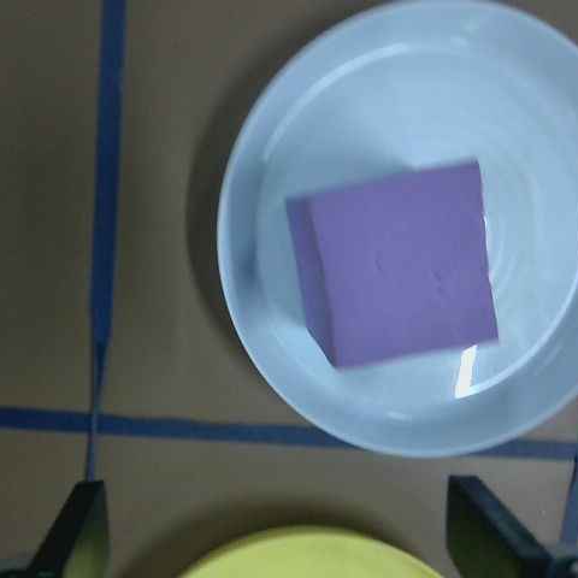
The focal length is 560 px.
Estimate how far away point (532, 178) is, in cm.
25.3
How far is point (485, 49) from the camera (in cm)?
24.4
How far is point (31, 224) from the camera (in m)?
0.25
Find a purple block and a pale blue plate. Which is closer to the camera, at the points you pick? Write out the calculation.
Purple block: pixel (397, 258), depth ≈ 20.0 cm
Pale blue plate: pixel (266, 158), depth ≈ 24.8 cm
Depths: 20.0 < 24.8
Closer to the camera: purple block
